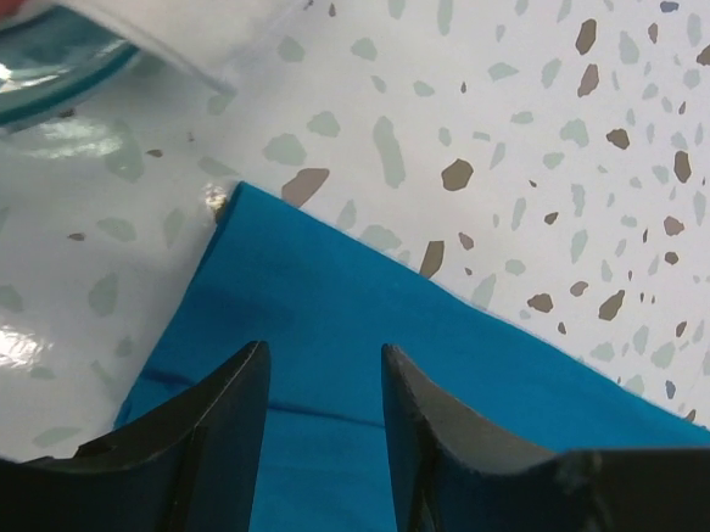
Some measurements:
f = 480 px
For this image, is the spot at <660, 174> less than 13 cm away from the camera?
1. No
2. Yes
1. No
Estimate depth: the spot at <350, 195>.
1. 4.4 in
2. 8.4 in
2. 8.4 in
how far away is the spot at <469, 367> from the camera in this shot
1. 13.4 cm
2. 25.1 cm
2. 25.1 cm
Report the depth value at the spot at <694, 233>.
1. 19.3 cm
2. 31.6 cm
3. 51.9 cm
2. 31.6 cm
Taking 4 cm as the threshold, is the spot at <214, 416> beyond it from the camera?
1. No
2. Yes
2. Yes
